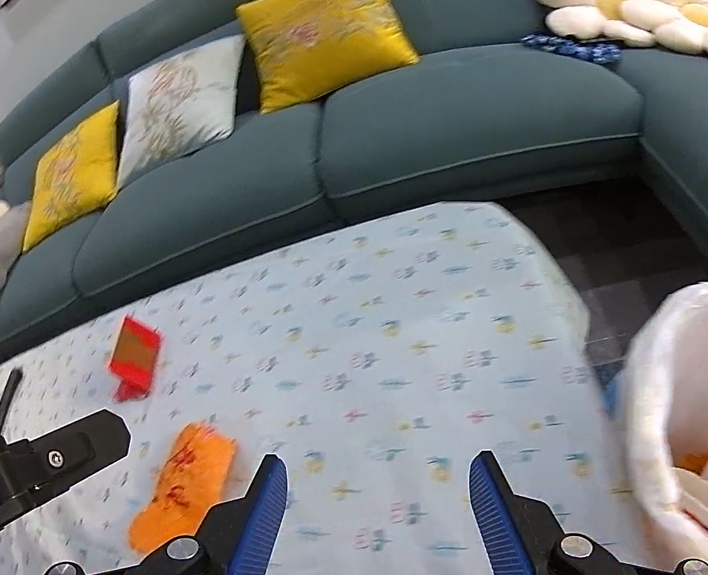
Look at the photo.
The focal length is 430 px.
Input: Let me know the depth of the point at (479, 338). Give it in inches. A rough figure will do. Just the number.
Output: 13
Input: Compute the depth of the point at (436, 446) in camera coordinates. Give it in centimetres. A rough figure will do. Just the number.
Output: 29
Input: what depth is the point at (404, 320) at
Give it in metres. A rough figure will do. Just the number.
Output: 0.38
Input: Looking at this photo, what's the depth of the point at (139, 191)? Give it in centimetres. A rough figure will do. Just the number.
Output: 105
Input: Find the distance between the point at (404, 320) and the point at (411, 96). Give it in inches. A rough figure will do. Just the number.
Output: 26
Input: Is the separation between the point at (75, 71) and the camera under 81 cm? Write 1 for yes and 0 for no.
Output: 0
